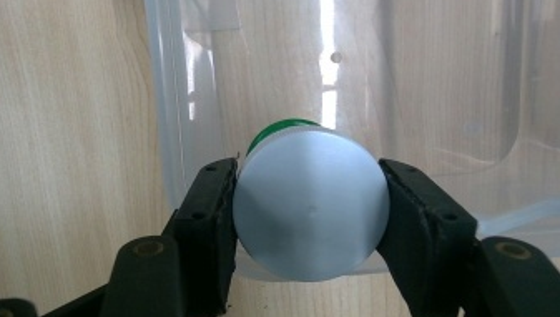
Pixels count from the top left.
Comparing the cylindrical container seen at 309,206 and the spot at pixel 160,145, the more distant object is the spot at pixel 160,145.
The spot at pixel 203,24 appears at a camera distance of 20 cm.
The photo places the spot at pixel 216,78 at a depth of 20 cm.
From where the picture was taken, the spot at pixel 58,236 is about 21 cm away.
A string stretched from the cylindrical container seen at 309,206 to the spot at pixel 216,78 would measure 14 cm.
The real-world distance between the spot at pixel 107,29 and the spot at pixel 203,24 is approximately 5 cm.
